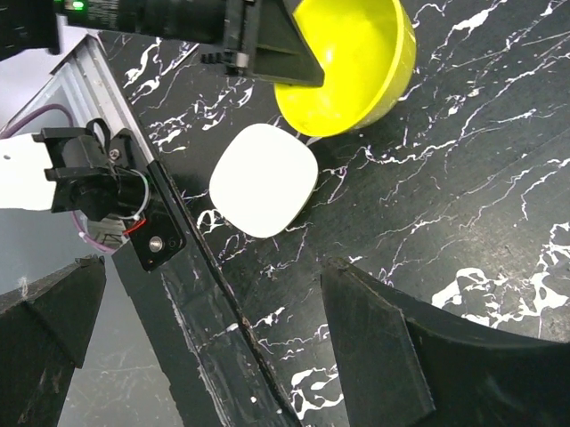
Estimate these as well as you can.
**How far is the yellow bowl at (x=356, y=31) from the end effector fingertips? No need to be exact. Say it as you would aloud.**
Twenty-three centimetres

